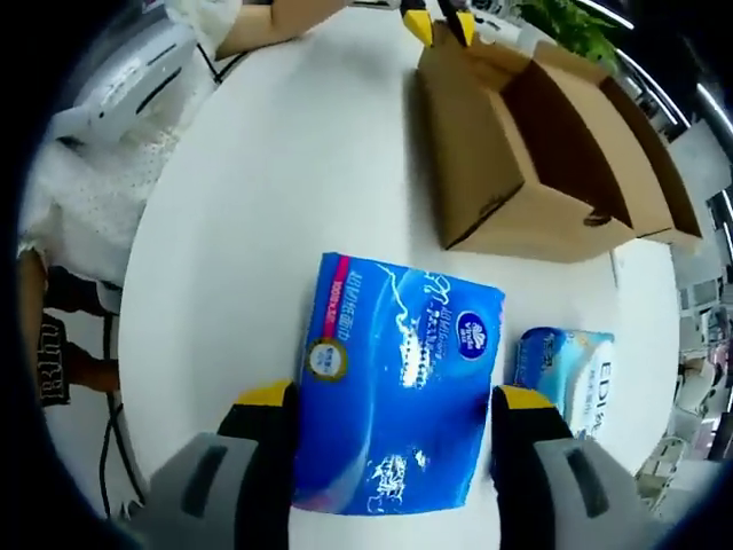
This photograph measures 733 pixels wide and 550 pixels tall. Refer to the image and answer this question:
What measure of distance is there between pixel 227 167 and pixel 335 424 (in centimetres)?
21.9

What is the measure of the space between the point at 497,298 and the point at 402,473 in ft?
0.31

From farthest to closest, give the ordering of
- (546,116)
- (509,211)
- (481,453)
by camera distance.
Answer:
(546,116)
(481,453)
(509,211)

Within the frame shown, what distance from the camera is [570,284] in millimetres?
200

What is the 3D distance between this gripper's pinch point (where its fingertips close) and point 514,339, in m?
0.10

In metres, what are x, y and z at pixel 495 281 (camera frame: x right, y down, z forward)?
(0.088, 0.002, 0.182)

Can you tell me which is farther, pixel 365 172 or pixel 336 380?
pixel 365 172

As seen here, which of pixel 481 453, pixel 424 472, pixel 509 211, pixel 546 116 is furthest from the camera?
pixel 546 116

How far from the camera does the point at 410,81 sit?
0.763ft

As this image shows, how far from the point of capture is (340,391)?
3.50 inches

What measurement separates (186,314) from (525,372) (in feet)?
0.85

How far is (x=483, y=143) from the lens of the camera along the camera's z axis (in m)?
0.12

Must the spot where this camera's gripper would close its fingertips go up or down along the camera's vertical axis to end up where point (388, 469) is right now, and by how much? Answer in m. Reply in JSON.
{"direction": "down", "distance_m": 0.024}

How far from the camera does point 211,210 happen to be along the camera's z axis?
155 mm

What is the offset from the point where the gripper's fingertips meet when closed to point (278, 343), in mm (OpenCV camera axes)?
(-83, -13, 17)

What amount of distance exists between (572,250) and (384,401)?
0.19m

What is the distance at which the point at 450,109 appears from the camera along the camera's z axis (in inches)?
6.14

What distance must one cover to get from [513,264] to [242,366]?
228mm

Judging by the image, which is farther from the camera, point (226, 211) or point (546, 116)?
point (546, 116)

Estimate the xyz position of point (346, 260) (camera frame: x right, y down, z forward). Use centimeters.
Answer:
(-1.7, -0.8, 10.3)

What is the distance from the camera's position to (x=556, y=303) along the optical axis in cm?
19.0

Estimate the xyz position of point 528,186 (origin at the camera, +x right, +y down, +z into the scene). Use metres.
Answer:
(0.065, -0.043, 0.091)

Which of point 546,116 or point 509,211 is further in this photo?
point 546,116

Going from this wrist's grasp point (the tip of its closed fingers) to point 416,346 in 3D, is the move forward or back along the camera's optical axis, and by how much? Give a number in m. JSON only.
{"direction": "back", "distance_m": 0.029}

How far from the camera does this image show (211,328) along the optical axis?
136mm

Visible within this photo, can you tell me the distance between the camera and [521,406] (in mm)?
77

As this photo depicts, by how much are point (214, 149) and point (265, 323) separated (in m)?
0.18
